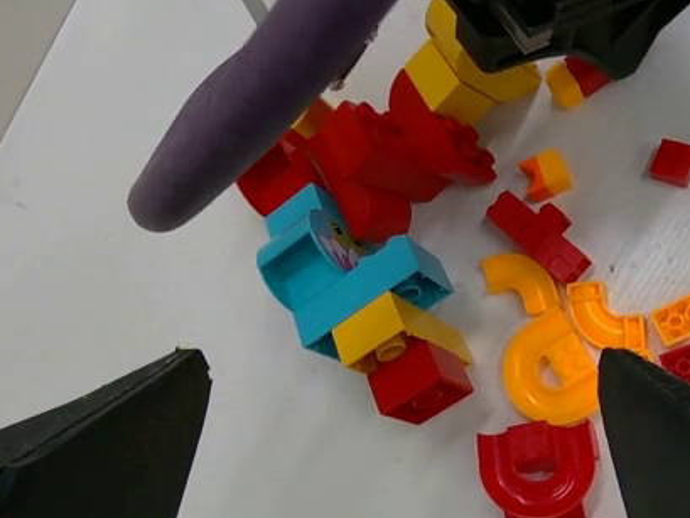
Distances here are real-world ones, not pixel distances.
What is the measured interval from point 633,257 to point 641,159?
4.5cm

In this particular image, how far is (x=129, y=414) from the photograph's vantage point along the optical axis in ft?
0.385

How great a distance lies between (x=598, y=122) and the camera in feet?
0.983

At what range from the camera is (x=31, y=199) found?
1.725 ft

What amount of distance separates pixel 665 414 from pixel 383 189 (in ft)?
0.727

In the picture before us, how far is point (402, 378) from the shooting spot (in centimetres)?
27.0

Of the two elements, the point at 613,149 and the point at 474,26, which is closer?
the point at 474,26

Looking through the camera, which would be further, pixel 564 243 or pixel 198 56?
pixel 198 56

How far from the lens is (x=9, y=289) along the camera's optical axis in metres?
0.515

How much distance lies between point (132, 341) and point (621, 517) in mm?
309

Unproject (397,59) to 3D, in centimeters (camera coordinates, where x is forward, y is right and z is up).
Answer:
(37.2, 3.0, 11.1)

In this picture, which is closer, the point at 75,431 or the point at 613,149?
the point at 75,431

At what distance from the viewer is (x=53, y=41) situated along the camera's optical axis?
555 mm

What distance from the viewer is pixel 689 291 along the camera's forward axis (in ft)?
0.856

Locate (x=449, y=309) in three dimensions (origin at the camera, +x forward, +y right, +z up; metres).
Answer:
(0.319, 0.051, -0.025)

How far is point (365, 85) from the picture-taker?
0.380m

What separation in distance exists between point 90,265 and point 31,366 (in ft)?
0.276

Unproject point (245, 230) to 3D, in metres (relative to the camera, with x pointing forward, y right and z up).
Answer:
(0.403, -0.058, 0.017)

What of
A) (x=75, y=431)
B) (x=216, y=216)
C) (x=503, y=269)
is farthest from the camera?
(x=216, y=216)

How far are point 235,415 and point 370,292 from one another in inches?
5.67

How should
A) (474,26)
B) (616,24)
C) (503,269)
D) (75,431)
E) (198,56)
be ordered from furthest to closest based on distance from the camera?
(198,56) → (503,269) → (616,24) → (474,26) → (75,431)

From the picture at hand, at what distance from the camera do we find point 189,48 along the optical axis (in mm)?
469

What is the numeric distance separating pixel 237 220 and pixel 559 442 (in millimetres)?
233
